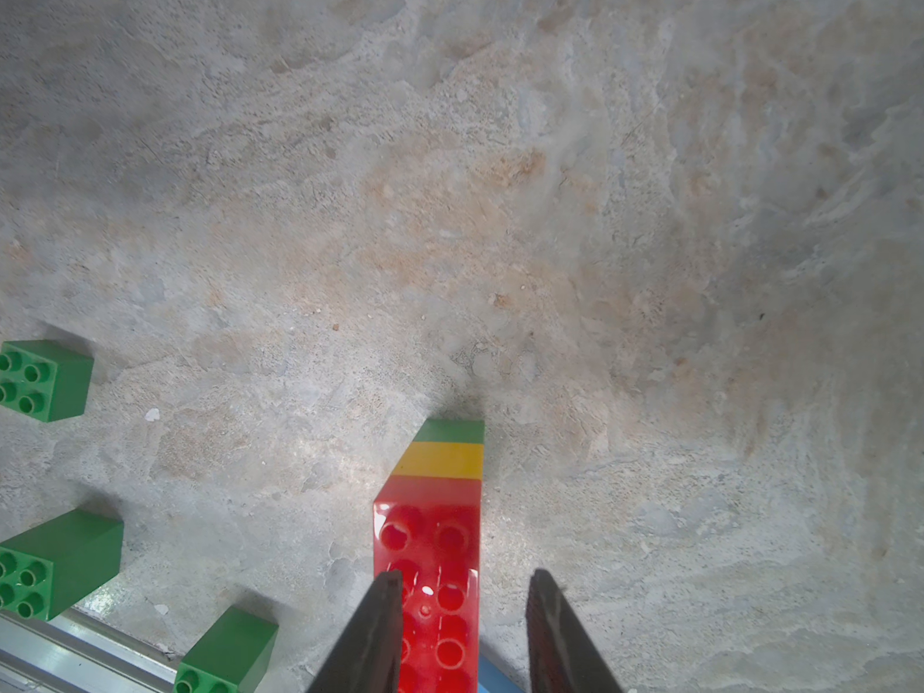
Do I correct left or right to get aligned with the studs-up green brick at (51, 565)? left
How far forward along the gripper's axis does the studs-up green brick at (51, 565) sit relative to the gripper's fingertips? 7.1 cm
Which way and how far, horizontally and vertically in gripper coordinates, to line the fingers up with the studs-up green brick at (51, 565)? left by 20.9 cm, down by 8.6 cm
